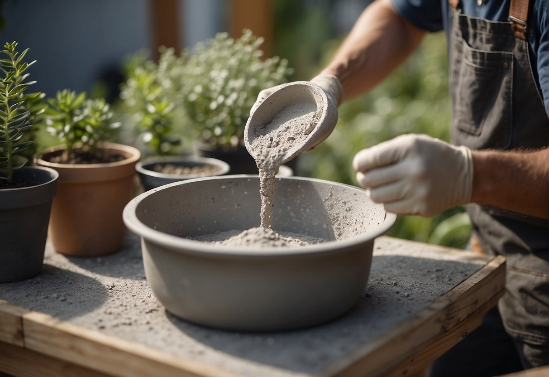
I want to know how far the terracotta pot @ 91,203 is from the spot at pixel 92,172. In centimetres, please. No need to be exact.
5 cm.
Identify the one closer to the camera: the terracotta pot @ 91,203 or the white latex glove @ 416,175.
The white latex glove.
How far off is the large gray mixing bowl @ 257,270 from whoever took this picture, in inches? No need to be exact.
43 in.
